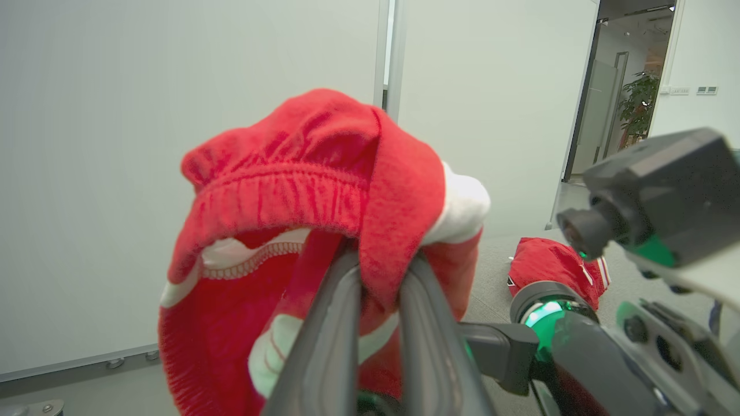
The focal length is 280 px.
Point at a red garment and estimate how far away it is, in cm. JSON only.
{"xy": [555, 266], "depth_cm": 47.1}
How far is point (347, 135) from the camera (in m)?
0.08
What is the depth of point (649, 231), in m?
0.08
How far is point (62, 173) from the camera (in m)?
0.52
